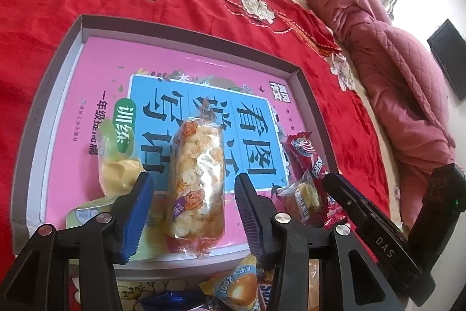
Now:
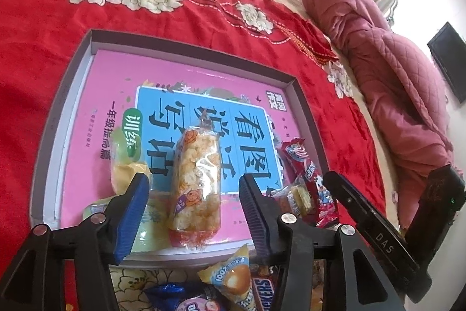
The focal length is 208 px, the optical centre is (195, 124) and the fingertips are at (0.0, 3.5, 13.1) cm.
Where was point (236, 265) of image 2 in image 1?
[242, 274]
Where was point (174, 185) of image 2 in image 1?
[172, 184]
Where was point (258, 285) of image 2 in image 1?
[263, 291]
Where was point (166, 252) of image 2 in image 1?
[164, 259]
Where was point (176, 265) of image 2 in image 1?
[175, 275]
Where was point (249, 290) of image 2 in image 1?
[256, 300]
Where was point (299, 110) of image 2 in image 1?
[304, 102]
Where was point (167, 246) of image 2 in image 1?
[164, 252]
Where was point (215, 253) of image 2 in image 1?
[217, 258]
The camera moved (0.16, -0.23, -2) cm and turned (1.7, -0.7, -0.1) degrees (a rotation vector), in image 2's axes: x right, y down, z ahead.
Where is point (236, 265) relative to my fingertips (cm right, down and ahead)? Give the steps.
Same point in image 1: (242, 274)
Lens distortion: too large to triangulate
Estimated depth ≈ 11.9 cm
Right of the camera ≈ 2.8 cm
Down from the camera ≈ 9.8 cm
From the fingertips = (right, down, depth) - fingertips = (2.8, 9.8, 11.9) - (0.0, 3.5, 13.1) = (2.8, 6.3, -1.2) cm
Would closing now pinch that exact spot? no
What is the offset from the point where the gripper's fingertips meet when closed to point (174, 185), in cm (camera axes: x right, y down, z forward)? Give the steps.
Same point in image 1: (172, 184)
Lens distortion: small
With the camera's turn undone = (172, 184) rotated by (-1.7, 0.7, 0.1) degrees = (174, 191)
Disparity in y = 191 - 185 = 6 px, too small to triangulate
Estimated depth ≈ 14.7 cm
Right of the camera = (x - centre x) × depth / focal length = (174 - 195) × 14.7 / 208 = -1.5 cm
Down from the camera = (y - centre y) × depth / focal length = (185 - 124) × 14.7 / 208 = 4.3 cm
From the fingertips = (right, down, depth) - fingertips = (-1.5, 4.3, 14.7) - (0.0, 3.5, 13.1) = (-1.5, 0.8, 1.6) cm
Would closing now pinch that exact spot? maybe
